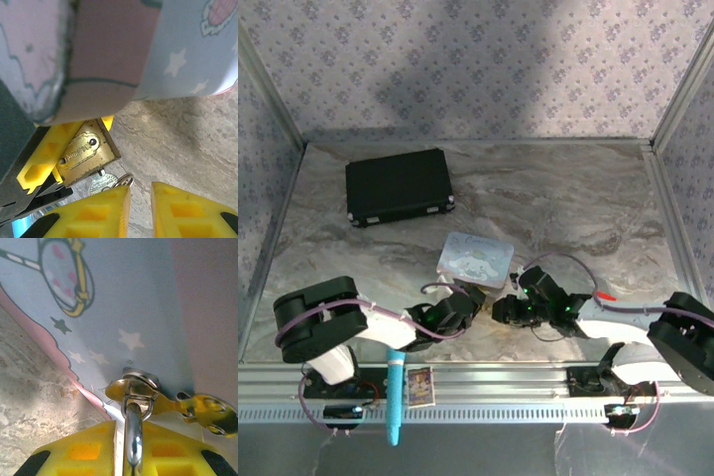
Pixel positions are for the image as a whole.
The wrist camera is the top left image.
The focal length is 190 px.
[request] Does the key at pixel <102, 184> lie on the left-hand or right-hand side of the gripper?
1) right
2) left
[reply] 2
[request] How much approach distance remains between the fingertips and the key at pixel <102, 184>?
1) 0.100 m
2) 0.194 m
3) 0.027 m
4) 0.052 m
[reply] 4
